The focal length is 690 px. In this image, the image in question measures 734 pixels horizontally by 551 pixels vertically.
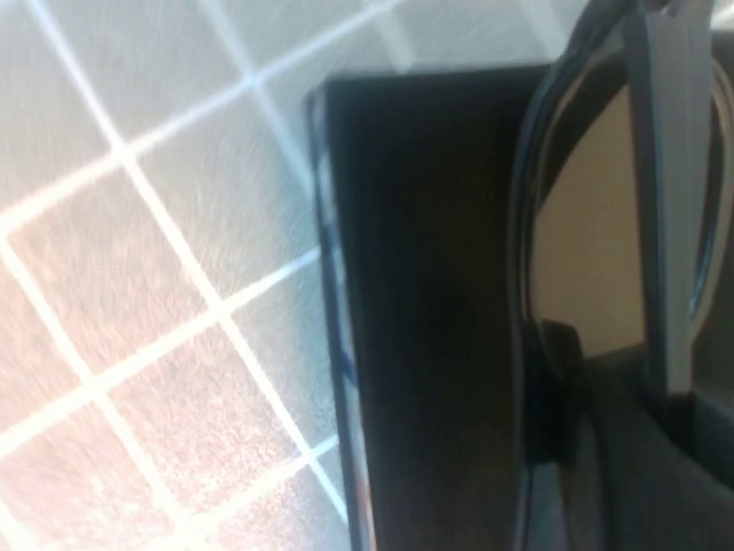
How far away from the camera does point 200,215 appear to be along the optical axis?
0.626ft

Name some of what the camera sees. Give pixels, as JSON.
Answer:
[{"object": "glasses", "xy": [588, 218]}]

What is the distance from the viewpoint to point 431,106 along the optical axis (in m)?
0.174

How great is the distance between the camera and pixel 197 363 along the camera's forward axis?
19.3 cm

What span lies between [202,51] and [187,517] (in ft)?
0.424

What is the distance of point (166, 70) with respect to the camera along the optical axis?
7.41 inches

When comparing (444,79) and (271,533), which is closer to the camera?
(444,79)

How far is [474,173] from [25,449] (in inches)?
5.55

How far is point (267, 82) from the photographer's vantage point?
0.628 feet

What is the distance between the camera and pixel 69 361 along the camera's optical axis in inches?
7.45

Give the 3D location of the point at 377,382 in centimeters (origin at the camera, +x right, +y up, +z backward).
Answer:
(0.5, -2.5, -17.3)

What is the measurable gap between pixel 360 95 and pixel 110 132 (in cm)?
6.9

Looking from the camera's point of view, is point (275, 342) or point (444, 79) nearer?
point (444, 79)

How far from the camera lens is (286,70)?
19.2 cm

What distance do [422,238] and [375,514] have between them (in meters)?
0.071

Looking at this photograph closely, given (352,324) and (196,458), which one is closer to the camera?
(352,324)

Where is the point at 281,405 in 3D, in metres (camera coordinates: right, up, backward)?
(-0.022, -0.035, -0.197)

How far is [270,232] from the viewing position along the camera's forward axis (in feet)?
0.635
